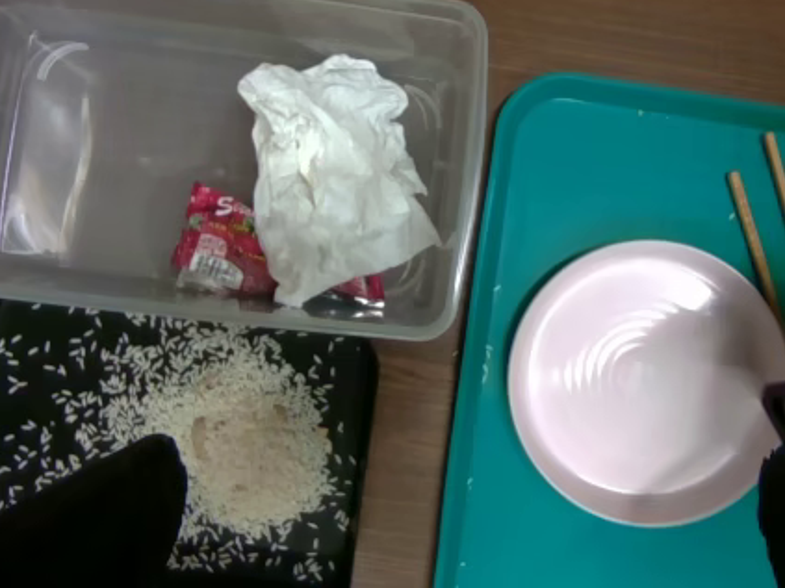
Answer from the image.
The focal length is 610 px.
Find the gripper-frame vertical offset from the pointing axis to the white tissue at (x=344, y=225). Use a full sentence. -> In the end effector's frame, the vertical correction needed to align with the white tissue at (x=344, y=225) is 7.6 cm down.
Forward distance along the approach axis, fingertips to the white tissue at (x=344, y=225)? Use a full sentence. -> The fingertips would come level with the white tissue at (x=344, y=225) after a forward move of 27.4 cm.
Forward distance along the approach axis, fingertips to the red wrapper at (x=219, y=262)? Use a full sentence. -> The fingertips would come level with the red wrapper at (x=219, y=262) after a forward move of 26.5 cm.
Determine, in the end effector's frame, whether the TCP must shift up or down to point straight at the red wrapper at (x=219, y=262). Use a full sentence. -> For pointing at the red wrapper at (x=219, y=262), the required vertical shift in the end effector's frame is down.
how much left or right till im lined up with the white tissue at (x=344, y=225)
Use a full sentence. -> The left-right offset of the white tissue at (x=344, y=225) with respect to the end effector is 8.1 cm left.
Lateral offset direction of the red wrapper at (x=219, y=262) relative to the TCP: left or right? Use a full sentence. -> From the hand's current position, the red wrapper at (x=219, y=262) is to the left.
